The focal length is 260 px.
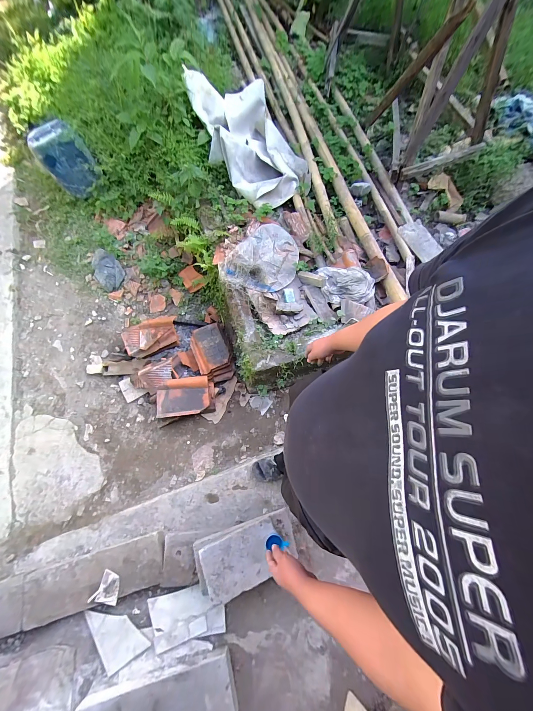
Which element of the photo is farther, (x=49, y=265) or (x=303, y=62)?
(x=303, y=62)

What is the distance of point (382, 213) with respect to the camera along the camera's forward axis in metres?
1.678

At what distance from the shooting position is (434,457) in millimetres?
209

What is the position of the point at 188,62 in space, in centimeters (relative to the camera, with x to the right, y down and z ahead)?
(-41.0, -154.2, 135.6)

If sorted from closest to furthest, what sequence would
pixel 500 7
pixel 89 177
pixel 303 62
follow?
1. pixel 500 7
2. pixel 89 177
3. pixel 303 62

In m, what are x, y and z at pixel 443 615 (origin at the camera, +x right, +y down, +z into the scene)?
(0.120, 0.177, 0.183)

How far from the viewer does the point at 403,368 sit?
25.3 cm

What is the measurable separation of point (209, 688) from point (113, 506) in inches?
32.93

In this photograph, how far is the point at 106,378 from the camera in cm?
160.2

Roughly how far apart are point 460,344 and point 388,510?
0.500 ft

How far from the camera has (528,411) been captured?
0.165 meters

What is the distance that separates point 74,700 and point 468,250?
1.968 meters

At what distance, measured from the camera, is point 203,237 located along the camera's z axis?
156.1 cm

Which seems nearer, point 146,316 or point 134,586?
point 134,586

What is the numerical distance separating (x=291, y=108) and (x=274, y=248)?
3.839 ft

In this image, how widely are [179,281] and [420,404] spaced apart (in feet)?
5.625

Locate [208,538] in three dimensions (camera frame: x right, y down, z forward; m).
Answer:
(-0.266, 0.831, 1.210)

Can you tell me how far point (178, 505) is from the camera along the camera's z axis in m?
1.369

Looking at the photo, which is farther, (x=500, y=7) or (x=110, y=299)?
(x=110, y=299)

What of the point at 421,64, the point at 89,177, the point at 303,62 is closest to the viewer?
the point at 421,64

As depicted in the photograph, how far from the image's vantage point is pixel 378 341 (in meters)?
0.290

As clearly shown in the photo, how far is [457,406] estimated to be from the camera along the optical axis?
0.671 feet

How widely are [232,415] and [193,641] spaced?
98.2 cm
